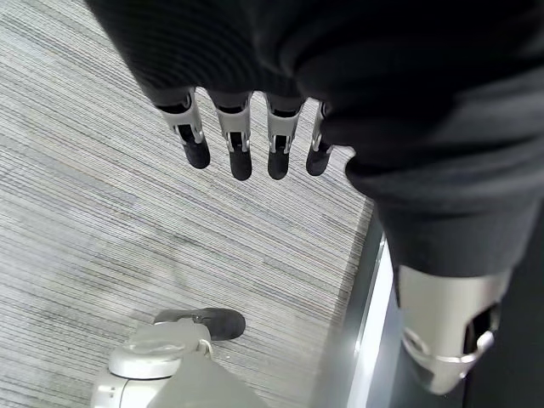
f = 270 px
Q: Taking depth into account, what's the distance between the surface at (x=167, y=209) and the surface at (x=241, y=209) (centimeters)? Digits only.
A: 14.9
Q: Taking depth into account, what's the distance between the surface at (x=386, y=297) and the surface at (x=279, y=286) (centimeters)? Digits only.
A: 22.3
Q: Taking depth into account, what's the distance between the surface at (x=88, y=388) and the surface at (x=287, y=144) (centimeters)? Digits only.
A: 54.7
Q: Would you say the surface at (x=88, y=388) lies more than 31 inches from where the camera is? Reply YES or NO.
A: NO
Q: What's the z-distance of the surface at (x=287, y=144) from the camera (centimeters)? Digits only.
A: 16.7
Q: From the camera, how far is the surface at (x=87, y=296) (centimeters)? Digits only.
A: 46.8
